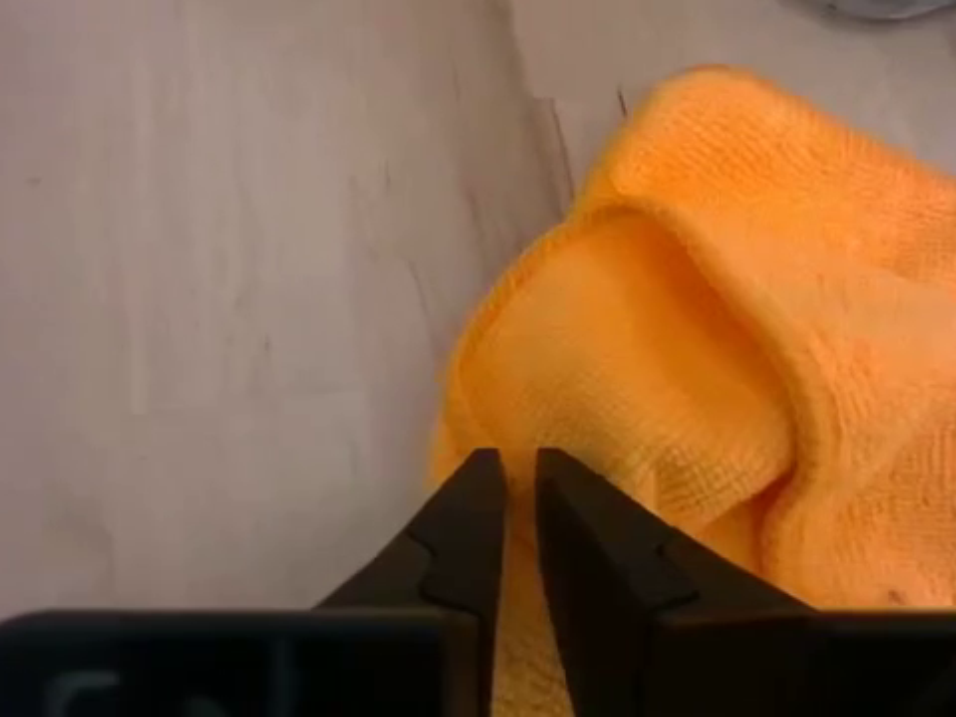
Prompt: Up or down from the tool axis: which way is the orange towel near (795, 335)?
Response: Up.

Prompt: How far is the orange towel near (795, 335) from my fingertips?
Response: About 51 mm.

